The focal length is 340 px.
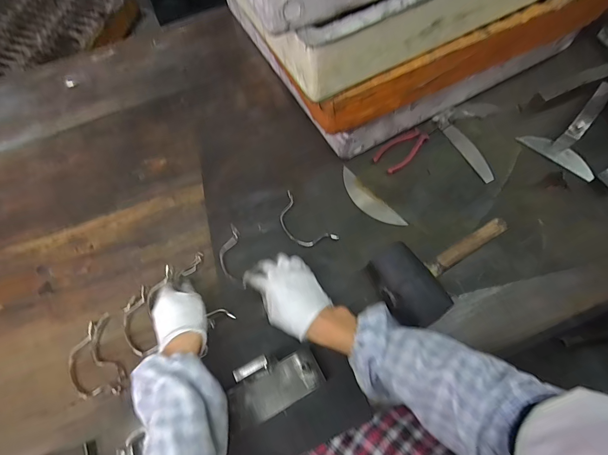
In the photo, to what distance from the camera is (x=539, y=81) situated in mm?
590

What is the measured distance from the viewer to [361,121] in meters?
0.53

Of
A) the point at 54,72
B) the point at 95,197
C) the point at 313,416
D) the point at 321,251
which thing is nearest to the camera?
the point at 313,416

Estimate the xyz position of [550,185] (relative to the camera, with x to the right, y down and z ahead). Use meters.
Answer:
(0.420, -0.072, 0.571)

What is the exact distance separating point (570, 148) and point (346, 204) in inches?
15.73

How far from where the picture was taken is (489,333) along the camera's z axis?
0.49 metres

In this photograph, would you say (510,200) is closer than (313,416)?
No

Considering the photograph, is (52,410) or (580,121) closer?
(52,410)

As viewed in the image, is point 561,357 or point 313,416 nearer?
point 313,416

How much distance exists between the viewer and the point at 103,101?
0.73 metres

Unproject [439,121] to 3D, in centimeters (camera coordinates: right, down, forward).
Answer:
(25.2, -19.8, 62.5)

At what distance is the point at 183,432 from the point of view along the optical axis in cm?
33.0

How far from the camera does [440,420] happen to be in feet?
1.24

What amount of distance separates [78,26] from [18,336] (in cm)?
108.0

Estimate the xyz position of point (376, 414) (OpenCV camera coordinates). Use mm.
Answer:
(107, 277, 497)

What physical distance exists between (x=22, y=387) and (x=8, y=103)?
0.61 metres

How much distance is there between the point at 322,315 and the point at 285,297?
0.175 ft

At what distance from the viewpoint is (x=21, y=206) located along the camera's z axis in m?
0.62

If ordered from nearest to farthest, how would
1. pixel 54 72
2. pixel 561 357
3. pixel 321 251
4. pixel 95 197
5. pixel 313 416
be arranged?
pixel 313 416 → pixel 321 251 → pixel 95 197 → pixel 54 72 → pixel 561 357

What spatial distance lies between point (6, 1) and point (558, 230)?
1756 millimetres

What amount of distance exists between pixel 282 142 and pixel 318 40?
0.893 ft

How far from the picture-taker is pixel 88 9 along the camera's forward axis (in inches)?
45.47

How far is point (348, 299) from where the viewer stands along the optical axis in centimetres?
52.0
